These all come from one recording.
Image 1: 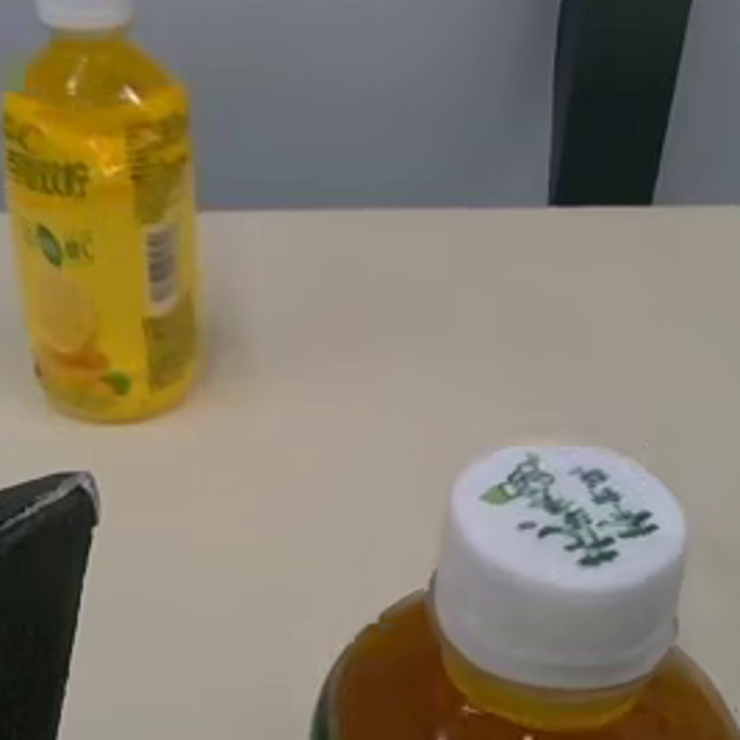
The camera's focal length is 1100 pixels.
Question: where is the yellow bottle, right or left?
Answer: Left.

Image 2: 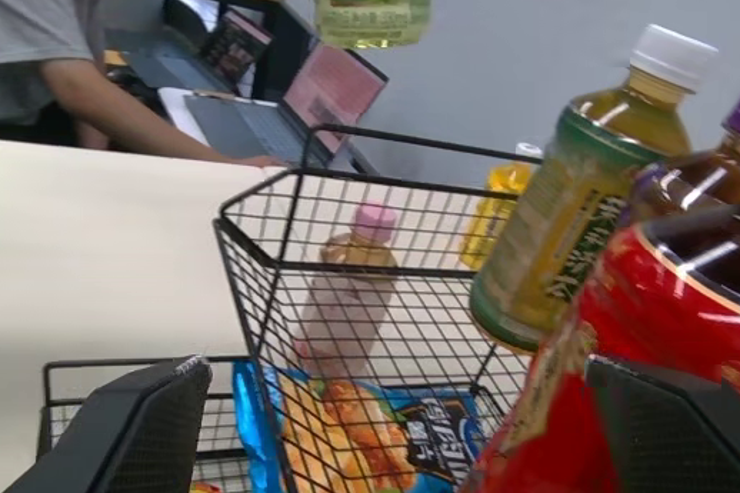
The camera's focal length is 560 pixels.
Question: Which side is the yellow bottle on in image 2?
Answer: Right.

